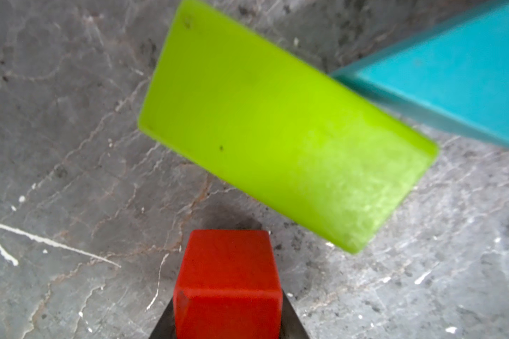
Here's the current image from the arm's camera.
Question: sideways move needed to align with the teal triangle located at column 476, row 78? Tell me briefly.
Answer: Should be 0.046 m right.

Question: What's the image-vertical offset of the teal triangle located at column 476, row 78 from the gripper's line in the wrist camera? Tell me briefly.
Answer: 0.083 m up.

